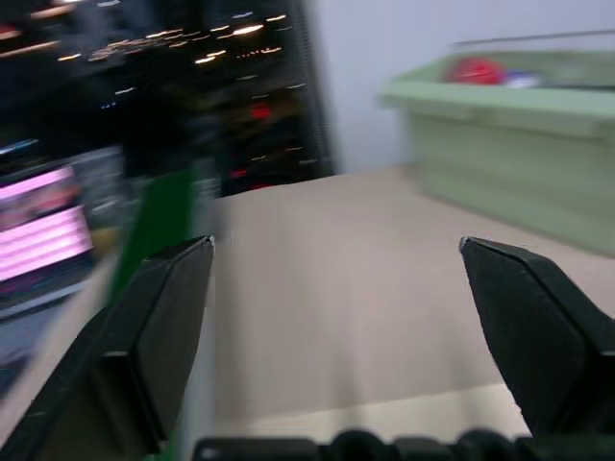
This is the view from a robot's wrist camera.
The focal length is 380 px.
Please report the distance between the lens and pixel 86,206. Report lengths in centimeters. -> 64.4cm
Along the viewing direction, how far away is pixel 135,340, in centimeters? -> 6.1cm
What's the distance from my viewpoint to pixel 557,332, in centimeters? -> 6.6cm
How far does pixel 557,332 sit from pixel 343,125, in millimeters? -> 721mm
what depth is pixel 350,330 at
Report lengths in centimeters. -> 31.3cm
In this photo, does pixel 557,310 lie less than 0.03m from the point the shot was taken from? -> no
